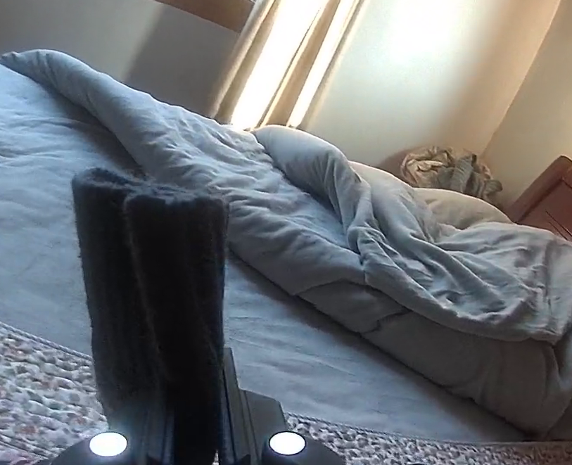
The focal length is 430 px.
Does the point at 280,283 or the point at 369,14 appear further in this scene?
the point at 369,14

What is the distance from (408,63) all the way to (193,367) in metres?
1.869

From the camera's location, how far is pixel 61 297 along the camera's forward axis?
0.537 metres

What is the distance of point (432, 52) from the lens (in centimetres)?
171.6

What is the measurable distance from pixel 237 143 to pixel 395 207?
438 mm

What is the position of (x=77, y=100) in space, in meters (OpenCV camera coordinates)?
(-0.518, -0.345, 0.974)

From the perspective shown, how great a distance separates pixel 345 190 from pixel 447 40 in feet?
3.976

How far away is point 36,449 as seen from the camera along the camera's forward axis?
13.20 inches

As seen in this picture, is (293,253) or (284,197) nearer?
(293,253)

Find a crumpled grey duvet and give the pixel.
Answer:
(372,250)

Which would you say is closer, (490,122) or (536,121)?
(536,121)

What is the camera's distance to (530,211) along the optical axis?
1.523m

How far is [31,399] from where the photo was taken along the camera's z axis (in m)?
0.380

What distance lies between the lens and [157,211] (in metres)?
0.089

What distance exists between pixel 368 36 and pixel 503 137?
2.749ft

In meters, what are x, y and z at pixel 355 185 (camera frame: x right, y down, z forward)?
(0.162, -0.108, 0.987)

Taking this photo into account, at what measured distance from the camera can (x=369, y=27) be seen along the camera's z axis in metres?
1.596

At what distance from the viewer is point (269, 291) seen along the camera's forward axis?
80.9 centimetres
